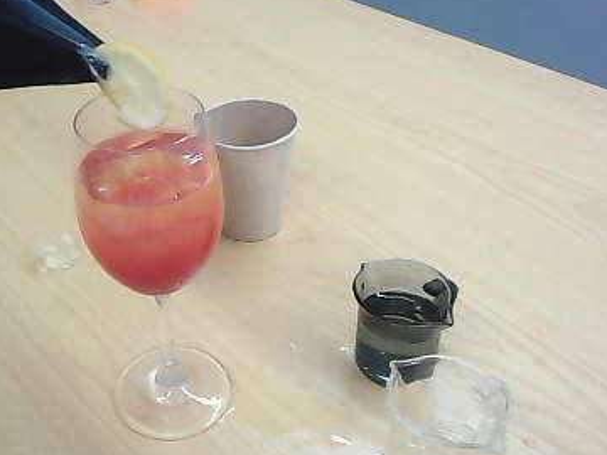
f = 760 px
The width across the lemon slice at (135, 86) works out to three centimetres.
As far as I can tell, the paper cup at (252, 130) is sixty-one centimetres from the camera.
The span of the lemon slice at (135, 86) along its longest direction is five centimetres.
